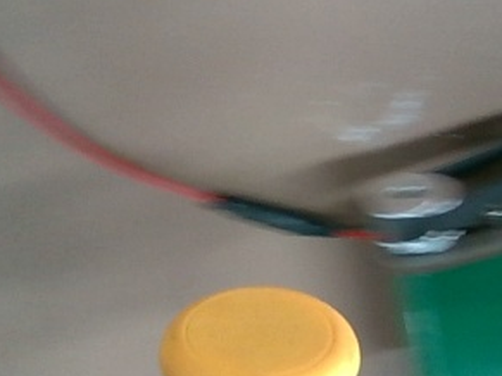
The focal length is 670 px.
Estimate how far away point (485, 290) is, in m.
0.250
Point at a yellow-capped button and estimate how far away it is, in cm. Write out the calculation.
Position in the image: (257, 357)
Edges: (161, 359), (359, 359)
Span in the image = 359 - 161 = 198 px
True span ≈ 3.8 cm
Distance = focal length · true span / span in the image = 670 · 3.8 / 198 = 12.9 cm
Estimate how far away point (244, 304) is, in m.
0.139
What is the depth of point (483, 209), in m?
0.242
